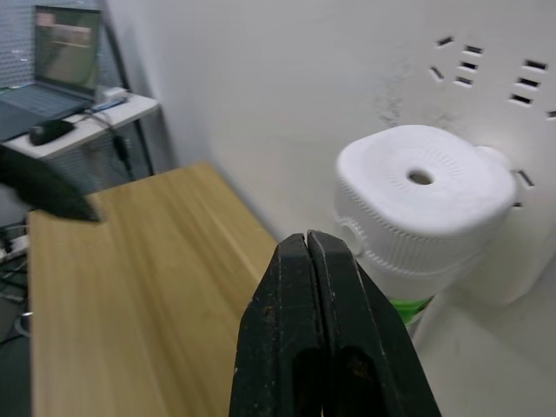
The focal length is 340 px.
the heater at (x=423, y=204) to pixel (x=484, y=198) dist (mm): 24
nearer item, the heater at (x=423, y=204) vs the laptop at (x=64, y=51): heater
d(pixel (x=79, y=281), the laptop at (x=64, y=51)) (mm): 789
measured depth of pixel (x=79, y=281) (mm): 411
closer to viewer pixel (x=484, y=198) vs pixel (x=317, y=280): pixel (x=317, y=280)
depth at pixel (x=261, y=319) (mm): 65
pixel (x=528, y=180) camera distance (mm): 134
real distance pixel (x=525, y=95) to pixel (x=528, y=180) (mm): 33
